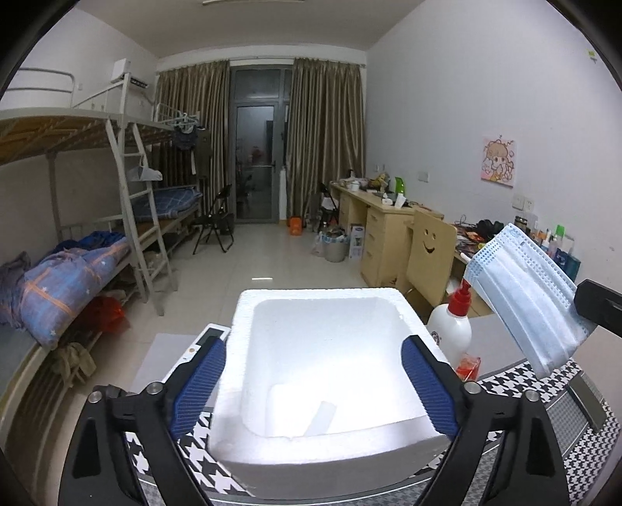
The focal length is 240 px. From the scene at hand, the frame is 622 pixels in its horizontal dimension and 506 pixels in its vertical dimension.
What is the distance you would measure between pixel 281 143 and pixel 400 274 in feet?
9.439

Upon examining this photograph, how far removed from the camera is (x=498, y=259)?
0.112m

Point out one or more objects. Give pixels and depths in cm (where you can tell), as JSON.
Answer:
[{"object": "white remote", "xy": [193, 348]}, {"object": "white foam box", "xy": [327, 440], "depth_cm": 10.8}]

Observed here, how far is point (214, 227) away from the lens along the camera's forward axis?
109.37 inches

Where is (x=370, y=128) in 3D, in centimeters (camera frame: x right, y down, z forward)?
(84.8, -210.0, 301.7)

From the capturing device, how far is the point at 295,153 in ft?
10.604

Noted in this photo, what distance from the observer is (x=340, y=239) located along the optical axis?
244.2 centimetres

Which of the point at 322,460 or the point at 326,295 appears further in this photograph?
the point at 326,295

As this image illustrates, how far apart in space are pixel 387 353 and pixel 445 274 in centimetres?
92.0

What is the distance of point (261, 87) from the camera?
2.848 m

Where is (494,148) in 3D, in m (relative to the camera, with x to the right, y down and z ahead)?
(1.182, -0.800, 1.068)

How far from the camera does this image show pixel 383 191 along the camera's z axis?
100.64 inches

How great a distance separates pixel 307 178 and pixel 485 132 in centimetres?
264.6

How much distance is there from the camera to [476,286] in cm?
12.3

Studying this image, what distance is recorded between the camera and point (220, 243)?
2.698m

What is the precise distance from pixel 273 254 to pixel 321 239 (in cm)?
57.2

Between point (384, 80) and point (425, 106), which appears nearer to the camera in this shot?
point (425, 106)

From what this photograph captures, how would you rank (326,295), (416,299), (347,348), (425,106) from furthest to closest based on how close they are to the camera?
1. (425,106)
2. (416,299)
3. (347,348)
4. (326,295)
